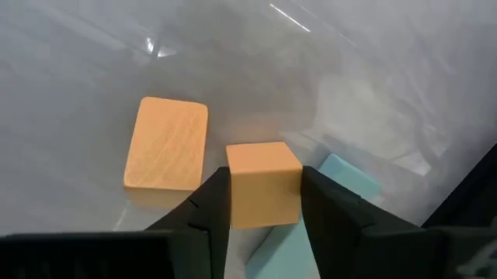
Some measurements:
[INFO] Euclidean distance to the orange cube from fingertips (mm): 11
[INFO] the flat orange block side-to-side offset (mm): 43 left
